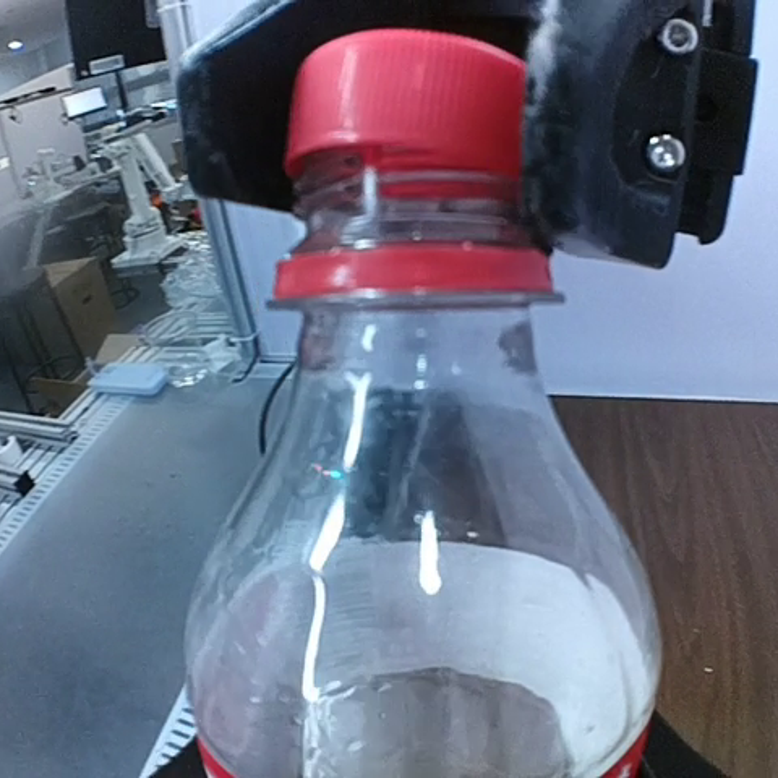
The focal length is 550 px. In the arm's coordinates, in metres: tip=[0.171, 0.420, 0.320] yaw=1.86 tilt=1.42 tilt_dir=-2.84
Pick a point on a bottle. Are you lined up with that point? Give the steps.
Bottle: at (423, 600)
Going straight down, the gripper lands at: (431, 680)
Gap right in the image ≈ 0.002 m
Gap up in the image ≈ -0.013 m (as if seen from straight overhead; perspective puts the point's pixel above the landing spot)
Image right, in the arm's axes = (cos(yaw), sin(yaw)) = (cos(1.86), sin(1.86)) = (-0.285, 0.958)
Image up, in the arm's axes = (-sin(yaw), cos(yaw)) = (-0.958, -0.285)
Move = gap right × image right + gap up × image up = 0.002 × (-0.285, 0.958) + (-0.013) × (-0.958, -0.285) = (0.012, 0.006) m
New position = tip + move = (0.171, 0.420) + (0.012, 0.006) = (0.183, 0.426) m
Length of the move = √(0.012² + 0.006²) = 0.013 m
Lined up (within 0.02 m)? 0.013 < 0.02, so yes
